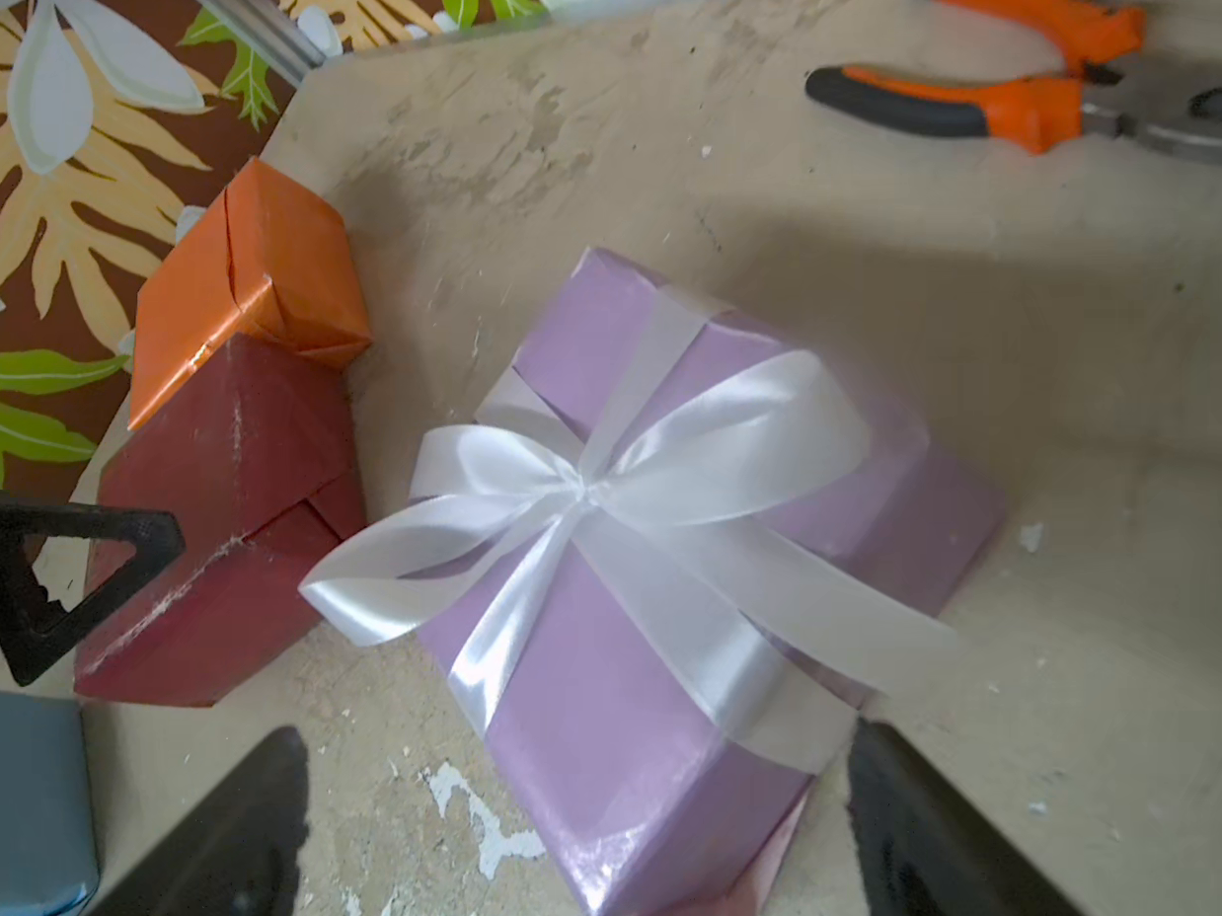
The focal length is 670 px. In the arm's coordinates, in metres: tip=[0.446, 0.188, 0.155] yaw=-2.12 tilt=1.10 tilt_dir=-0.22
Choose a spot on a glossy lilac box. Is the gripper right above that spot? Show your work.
Glossy lilac box: pixel (653, 808)
Where the gripper would land: (832, 793)
Error right in the image ≈ -0.022 m
Error up in the image ≈ -0.004 m
Image right, in the arm's axes = (cos(yaw), sin(yaw)) = (cos(-2.12), sin(-2.12)) = (-0.522, -0.853)
Image up, in the arm's axes = (-sin(yaw), cos(yaw)) = (0.853, -0.522)
Move = error right * image right + error up * image up = -0.022 * (-0.522, -0.853) + (-0.004) * (0.853, -0.522) = (0.008, 0.021) m
Goal = tip + move = (0.446, 0.188) + (0.008, 0.021) = (0.454, 0.209) m
Length of the move = sqrt(0.008^2 + 0.021^2) = 0.022 m
Lined up (within 0.02 m)? 0.022 >= 0.02, so no
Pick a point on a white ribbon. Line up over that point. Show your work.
White ribbon: pixel (713, 586)
Where the gripper would land: (832, 793)
Error right in the image ≈ 0.002 m
Error up in the image ≈ 0.037 m
Image right, in the arm's axes = (cos(yaw), sin(yaw)) = (cos(-2.12), sin(-2.12)) = (-0.522, -0.853)
Image up, in the arm's axes = (-sin(yaw), cos(yaw)) = (0.853, -0.522)
Move = error right * image right + error up * image up = 0.002 * (-0.522, -0.853) + 0.037 * (0.853, -0.522) = (0.031, -0.021) m
Goal = tip + move = (0.446, 0.188) + (0.031, -0.021) = (0.477, 0.167) m
Length of the move = sqrt(0.031^2 + (-0.021)^2) = 0.037 m
Lined up before moving (within 0.02 m)? 0.037 >= 0.02, so no
